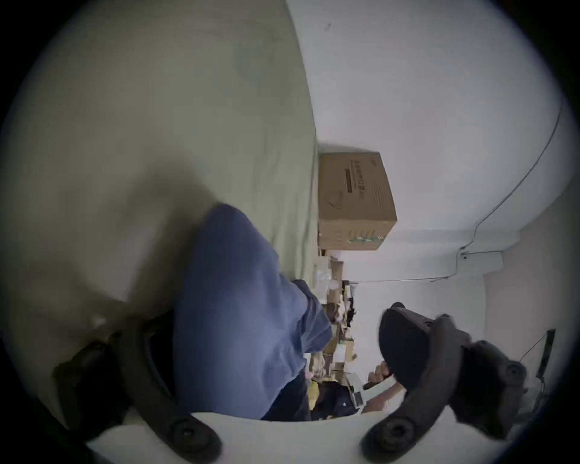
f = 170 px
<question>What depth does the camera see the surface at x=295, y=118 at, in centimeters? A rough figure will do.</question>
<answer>33 cm</answer>
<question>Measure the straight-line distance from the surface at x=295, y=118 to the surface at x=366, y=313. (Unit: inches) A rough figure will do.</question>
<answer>136 in</answer>
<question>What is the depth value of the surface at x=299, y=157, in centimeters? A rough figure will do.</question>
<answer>38 cm</answer>
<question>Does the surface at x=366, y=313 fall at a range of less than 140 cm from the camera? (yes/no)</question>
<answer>no</answer>
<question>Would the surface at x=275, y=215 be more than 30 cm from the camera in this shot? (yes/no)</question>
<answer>no</answer>
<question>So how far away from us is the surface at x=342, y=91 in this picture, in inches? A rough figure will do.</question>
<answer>30 in</answer>
